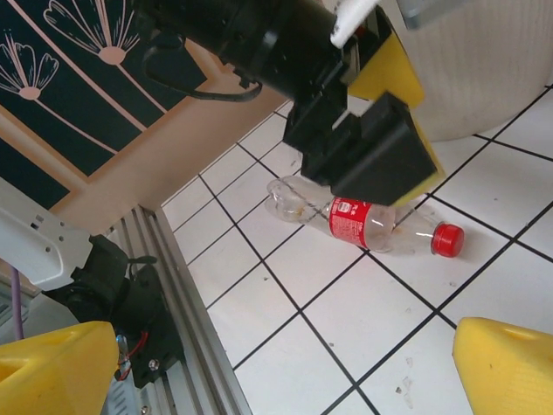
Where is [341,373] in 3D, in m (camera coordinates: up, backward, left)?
(-0.155, -0.319, -0.060)

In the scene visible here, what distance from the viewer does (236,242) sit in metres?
0.509

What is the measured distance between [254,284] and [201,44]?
1.021 ft

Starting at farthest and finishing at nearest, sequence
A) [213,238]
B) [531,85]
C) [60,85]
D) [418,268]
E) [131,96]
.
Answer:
[131,96]
[60,85]
[213,238]
[531,85]
[418,268]

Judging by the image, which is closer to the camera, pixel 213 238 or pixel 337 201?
pixel 337 201

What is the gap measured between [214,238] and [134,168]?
28.6cm

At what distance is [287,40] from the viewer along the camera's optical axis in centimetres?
18.8

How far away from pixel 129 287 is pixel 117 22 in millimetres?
450

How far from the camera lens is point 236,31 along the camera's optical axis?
0.606 feet

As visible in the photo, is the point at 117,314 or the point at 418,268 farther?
the point at 117,314

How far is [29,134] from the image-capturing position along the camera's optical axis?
597 millimetres

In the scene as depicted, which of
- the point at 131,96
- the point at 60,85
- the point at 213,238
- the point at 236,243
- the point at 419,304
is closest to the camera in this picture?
the point at 419,304

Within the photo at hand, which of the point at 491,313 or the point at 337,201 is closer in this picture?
the point at 491,313

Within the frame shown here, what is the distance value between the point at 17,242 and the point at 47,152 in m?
0.354

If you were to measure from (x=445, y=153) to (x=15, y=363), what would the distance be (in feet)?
1.487

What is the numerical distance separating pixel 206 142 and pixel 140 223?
219 millimetres

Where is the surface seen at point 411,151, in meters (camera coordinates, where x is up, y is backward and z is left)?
(0.028, -0.174, -0.068)

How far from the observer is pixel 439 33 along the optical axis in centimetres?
33.0

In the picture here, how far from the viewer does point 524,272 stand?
0.299 meters

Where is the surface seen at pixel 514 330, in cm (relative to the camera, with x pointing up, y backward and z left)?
(-2.9, -7.9, -5.5)

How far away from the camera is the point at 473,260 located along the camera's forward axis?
326 millimetres

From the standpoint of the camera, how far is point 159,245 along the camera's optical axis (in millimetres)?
605

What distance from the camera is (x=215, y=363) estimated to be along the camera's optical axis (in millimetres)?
393
